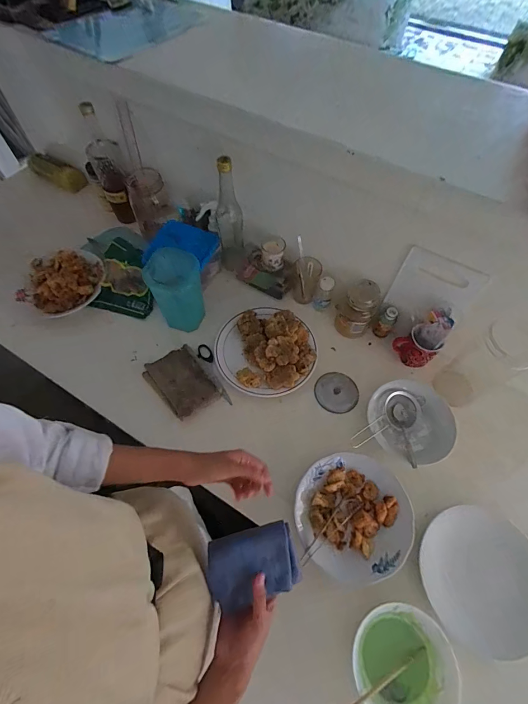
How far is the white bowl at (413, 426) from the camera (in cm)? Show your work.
Endpoints: (367, 423), (456, 423)
Actual span ≈ 17.2 cm
Span in pixels = 456 - 367 = 89 px
Focal length ≈ 340 px
Depth = focal length × actual span / span in pixels = 340 × 17.2 / 89 = 65.7 cm
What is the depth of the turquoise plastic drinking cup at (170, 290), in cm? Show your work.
Endpoints: (159, 248), (199, 327)
Actual span ≈ 19.0 cm
Span in pixels = √((199 - 159)² + (327 - 248)²) = 89 px
Depth = focal length × actual span / span in pixels = 340 × 19.0 / 89 = 72.6 cm
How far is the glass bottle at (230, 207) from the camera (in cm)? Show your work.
Endpoints: (220, 156), (237, 273)
Actual span ≈ 26.2 cm
Span in pixels = √((237 - 220)² + (273 - 156)²) = 118 px
Depth = focal length × actual span / span in pixels = 340 × 26.2 / 118 = 75.5 cm
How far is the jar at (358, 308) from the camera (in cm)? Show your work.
Endpoints: (371, 280), (343, 336)
Actual span ≈ 13.8 cm
Span in pixels = √((371 - 343)² + (336 - 280)²) = 63 px
Depth = focal length × actual span / span in pixels = 340 × 13.8 / 63 = 74.5 cm
